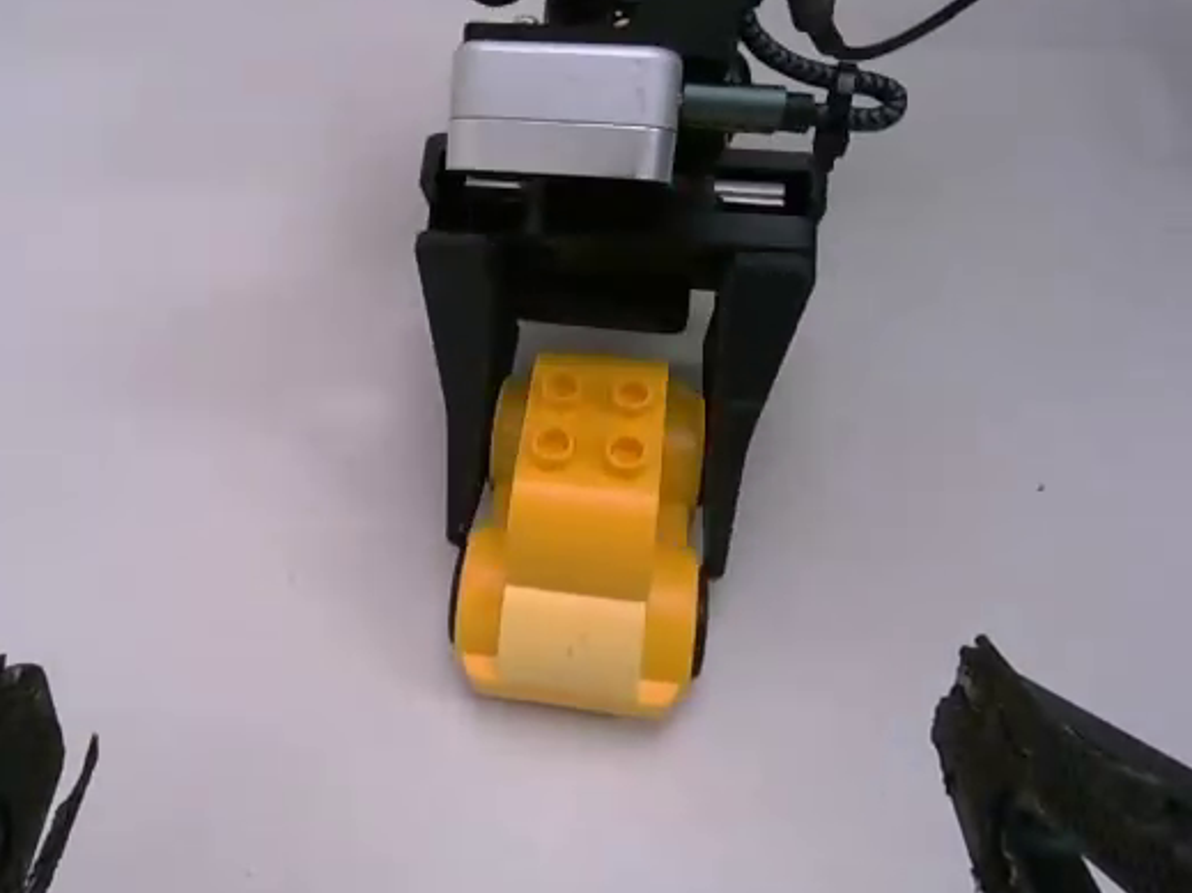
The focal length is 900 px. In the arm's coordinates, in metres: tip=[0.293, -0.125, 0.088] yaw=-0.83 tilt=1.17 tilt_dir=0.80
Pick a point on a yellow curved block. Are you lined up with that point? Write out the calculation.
Yellow curved block: at (582, 581)
Going straight down, the gripper lands: below the picture
Offset right in the picture ≈ 0.010 m
Offset up in the picture ≈ 0.064 m
Picture right, in the arm's axes = (cos(yaw), sin(yaw)) = (cos(-0.83), sin(-0.83)) = (0.675, -0.738)
Picture up, in the arm's axes = (-sin(yaw), cos(yaw)) = (0.738, 0.675)
Move = offset right × picture right + offset up × picture up = 0.010 × (0.675, -0.738) + 0.064 × (0.738, 0.675) = (0.054, 0.036) m
Target = tip + move = (0.293, -0.125) + (0.054, 0.036) = (0.347, -0.089) m
Distance to move = √(0.054² + 0.036²) = 0.065 m
Lined up (within 0.02 m)? 0.065 ≥ 0.02, so no
